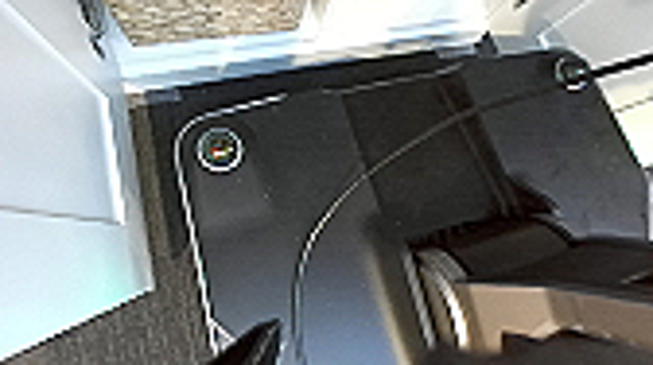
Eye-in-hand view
camera to the spot at (472, 21) distance pls
In inches, please. Format: JSON Answer: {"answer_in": 30.5}
Which is more close to camera, the spot at (60, 234) or the spot at (130, 339)? Format: JSON Answer: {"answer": "spot at (60, 234)"}
the depth at the spot at (134, 67) (inches)? Format: JSON Answer: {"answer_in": 24.1}
How far back from the lens is the spot at (266, 192) (inches)? Format: JSON Answer: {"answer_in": 16.7}
How far away from the viewer does the spot at (68, 246) sit (inches)? Format: JSON Answer: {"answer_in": 13.2}
Please determine how far apart the spot at (553, 52) and the spot at (266, 192) are. In inches, please. Format: JSON Answer: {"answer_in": 20.0}
Give me the depth of the spot at (553, 52). In inches, please. Format: JSON Answer: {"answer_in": 21.7}
